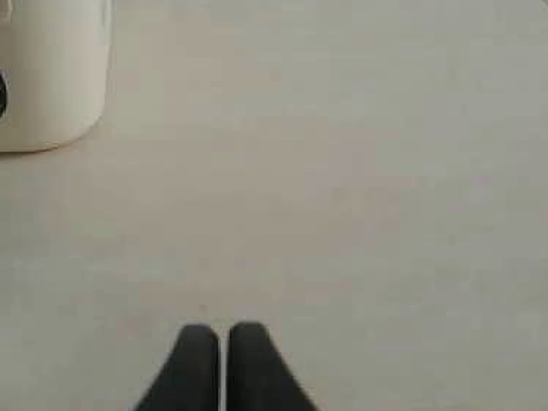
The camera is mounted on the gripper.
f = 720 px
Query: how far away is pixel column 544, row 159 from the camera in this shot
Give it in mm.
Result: 478 millimeters.
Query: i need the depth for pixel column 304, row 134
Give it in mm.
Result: 490 millimeters.
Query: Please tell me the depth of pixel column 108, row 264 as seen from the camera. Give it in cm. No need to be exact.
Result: 38 centimeters.
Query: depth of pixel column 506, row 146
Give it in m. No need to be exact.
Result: 0.49 meters.
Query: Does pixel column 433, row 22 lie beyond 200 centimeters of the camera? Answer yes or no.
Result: No.
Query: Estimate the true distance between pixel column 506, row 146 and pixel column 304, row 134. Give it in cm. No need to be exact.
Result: 13 centimeters.
